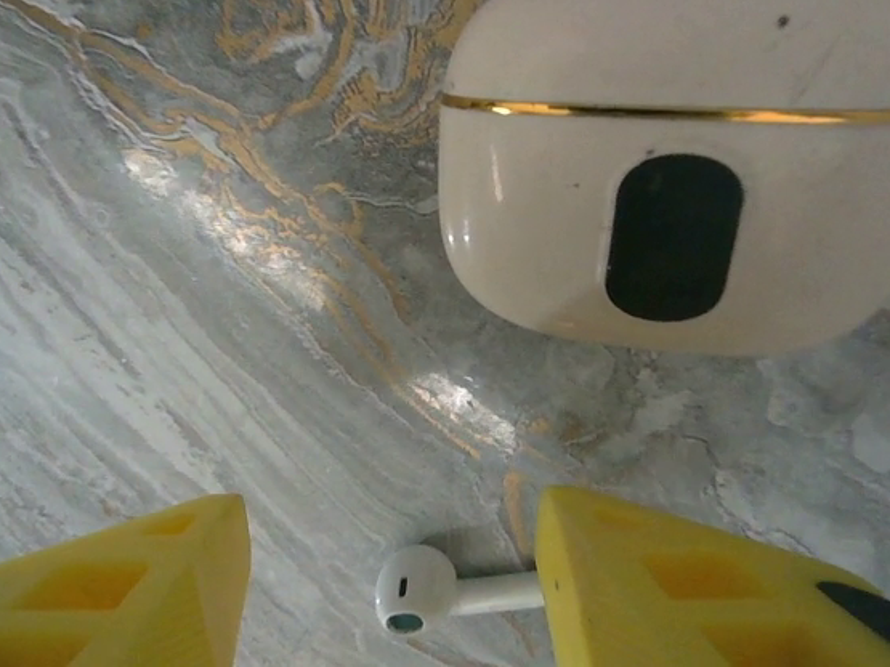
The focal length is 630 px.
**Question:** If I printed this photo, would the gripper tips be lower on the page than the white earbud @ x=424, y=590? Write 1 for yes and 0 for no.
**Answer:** 0.

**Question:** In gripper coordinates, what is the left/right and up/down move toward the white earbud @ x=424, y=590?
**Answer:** Right 0.6 centimetres, down 2.8 centimetres.

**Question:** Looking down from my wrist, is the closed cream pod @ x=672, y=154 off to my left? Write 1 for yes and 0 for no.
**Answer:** 0

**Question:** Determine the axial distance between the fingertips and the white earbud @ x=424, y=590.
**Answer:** 1.0 centimetres.

